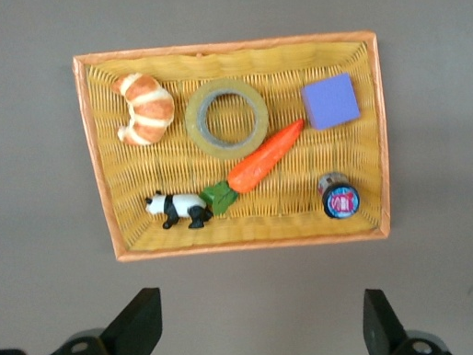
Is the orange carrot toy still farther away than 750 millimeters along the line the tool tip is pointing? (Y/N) N
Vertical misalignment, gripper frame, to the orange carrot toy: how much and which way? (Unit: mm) Target offset 30 millimeters up.
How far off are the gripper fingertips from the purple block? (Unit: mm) Around 353 millimeters to the purple block.
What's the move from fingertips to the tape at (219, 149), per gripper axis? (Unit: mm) Estimate: 80 millimeters to the left, 71 millimeters up and 334 millimeters forward.
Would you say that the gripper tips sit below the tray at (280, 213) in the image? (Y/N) Y.
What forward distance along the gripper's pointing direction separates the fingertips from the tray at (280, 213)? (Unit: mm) The tray: 394 millimeters.
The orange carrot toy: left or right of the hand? Left, as far as I can tell.
